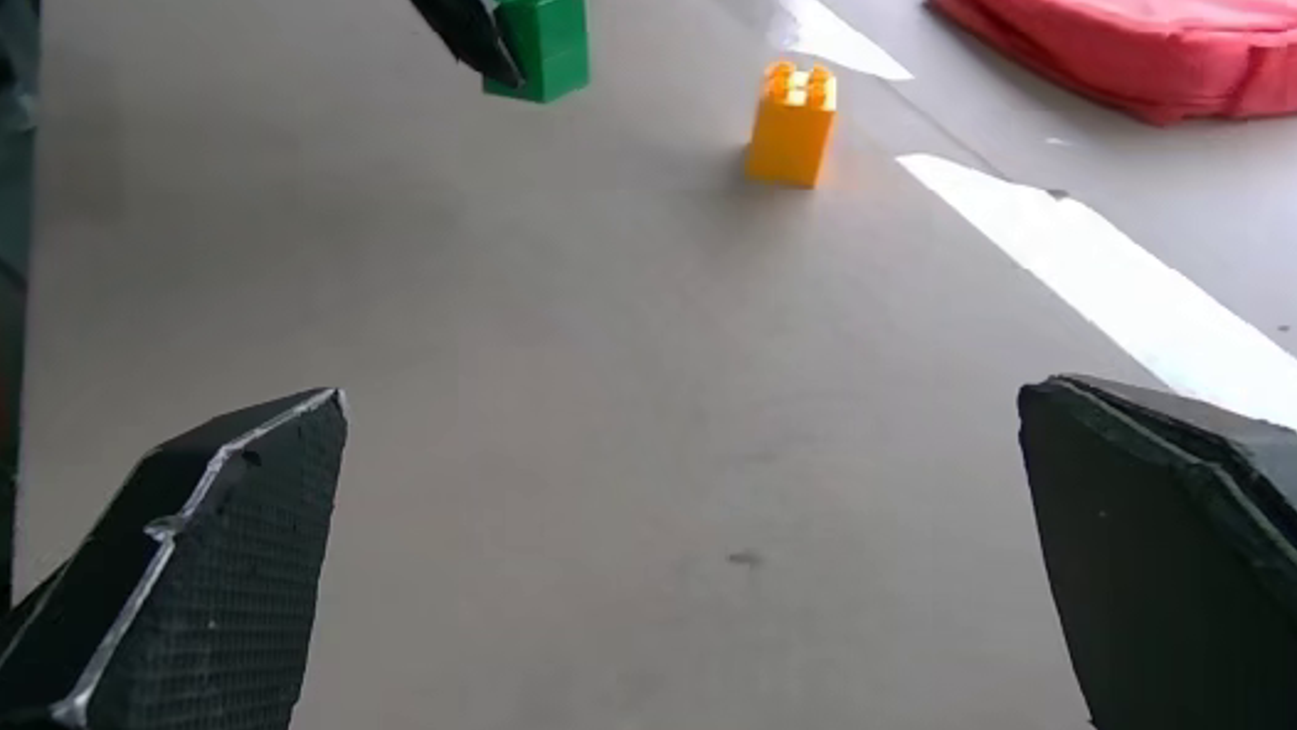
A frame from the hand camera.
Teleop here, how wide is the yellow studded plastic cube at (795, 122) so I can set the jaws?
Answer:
29 mm
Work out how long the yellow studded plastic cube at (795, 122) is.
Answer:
46 mm
